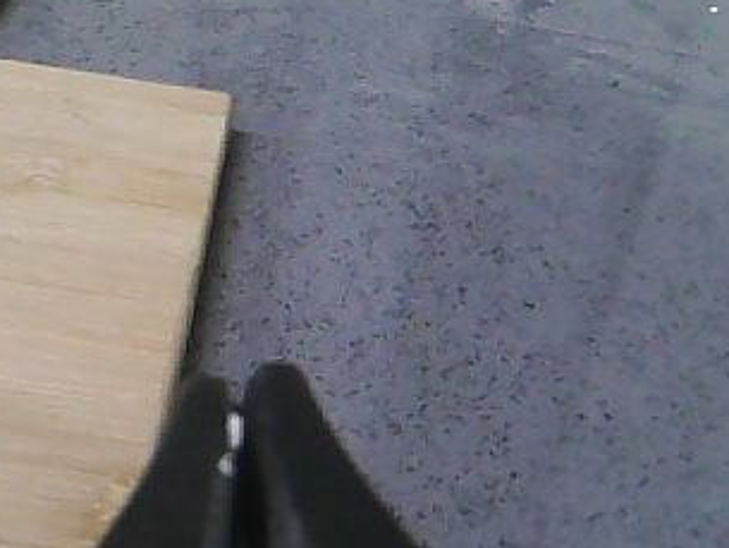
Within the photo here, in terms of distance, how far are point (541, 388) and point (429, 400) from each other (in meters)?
0.035

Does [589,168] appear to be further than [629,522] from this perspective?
Yes

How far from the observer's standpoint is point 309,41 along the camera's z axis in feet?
1.709

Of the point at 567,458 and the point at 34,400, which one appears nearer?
the point at 34,400

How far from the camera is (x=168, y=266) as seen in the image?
327mm

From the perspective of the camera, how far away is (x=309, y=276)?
0.366 meters

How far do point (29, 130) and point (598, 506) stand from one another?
8.20 inches

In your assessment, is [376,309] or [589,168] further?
[589,168]

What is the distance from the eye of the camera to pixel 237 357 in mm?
326

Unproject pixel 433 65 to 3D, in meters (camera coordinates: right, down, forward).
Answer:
(0.031, -0.092, 0.522)

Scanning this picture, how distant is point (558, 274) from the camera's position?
0.394 m

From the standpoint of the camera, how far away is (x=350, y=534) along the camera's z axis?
86 millimetres

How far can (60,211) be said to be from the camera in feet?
1.119

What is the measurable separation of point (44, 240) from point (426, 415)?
4.57 inches

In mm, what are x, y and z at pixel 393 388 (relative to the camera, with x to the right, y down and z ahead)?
(7, 31, 329)

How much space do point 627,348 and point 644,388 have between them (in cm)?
1.9

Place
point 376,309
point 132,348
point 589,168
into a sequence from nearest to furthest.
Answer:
point 132,348 → point 376,309 → point 589,168

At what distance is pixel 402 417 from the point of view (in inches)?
12.56

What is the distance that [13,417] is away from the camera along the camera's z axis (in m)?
0.266

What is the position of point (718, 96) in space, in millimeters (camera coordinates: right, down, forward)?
(156, -80, 542)

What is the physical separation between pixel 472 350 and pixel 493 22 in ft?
0.887

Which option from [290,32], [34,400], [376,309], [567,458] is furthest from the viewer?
[290,32]
